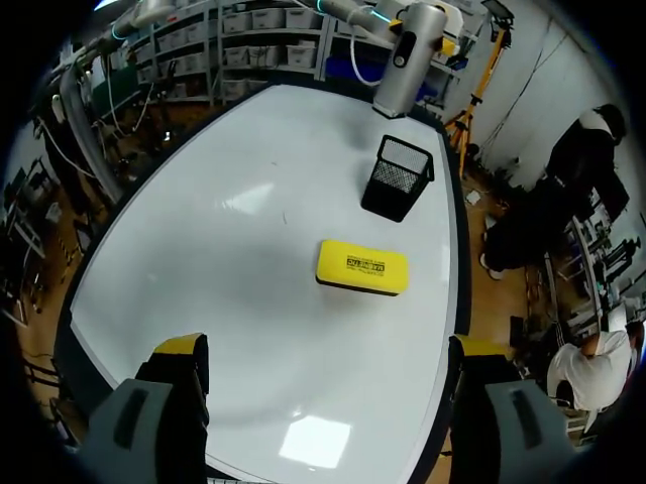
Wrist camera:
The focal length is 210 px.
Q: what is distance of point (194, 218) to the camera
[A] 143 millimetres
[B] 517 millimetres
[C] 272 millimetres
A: C
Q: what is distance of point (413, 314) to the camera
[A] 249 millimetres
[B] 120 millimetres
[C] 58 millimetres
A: A
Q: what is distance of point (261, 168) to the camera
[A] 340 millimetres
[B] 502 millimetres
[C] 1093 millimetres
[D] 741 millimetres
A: A
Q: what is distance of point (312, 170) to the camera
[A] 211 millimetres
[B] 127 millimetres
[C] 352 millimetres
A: C
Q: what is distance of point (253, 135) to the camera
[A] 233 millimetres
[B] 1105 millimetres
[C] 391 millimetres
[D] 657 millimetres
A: C
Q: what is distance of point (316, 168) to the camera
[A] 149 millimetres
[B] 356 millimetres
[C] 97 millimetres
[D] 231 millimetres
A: B
